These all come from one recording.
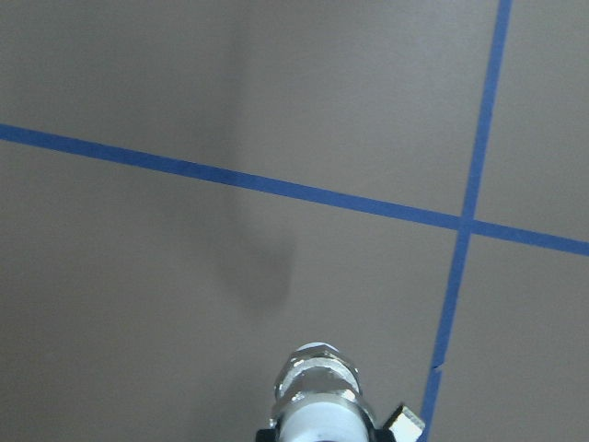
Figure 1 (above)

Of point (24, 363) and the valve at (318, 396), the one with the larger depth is point (24, 363).
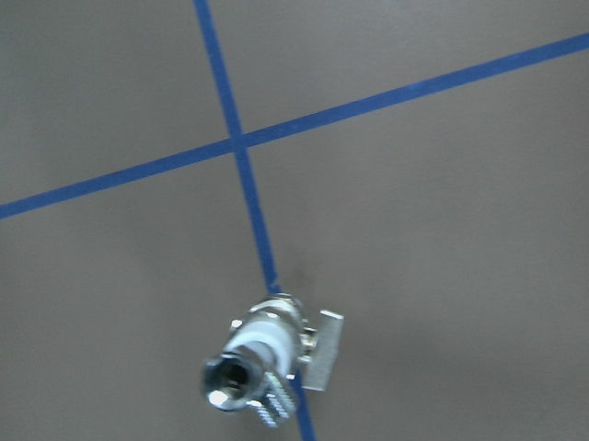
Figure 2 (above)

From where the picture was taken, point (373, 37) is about 297 mm away.
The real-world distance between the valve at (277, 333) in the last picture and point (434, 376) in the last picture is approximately 141 mm.
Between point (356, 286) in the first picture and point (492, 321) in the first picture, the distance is 97 mm.
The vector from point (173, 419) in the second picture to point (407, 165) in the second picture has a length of 255 mm.
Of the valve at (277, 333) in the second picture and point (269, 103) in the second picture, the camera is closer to the valve at (277, 333) in the second picture.
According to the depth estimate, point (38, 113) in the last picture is 329 mm from the camera.
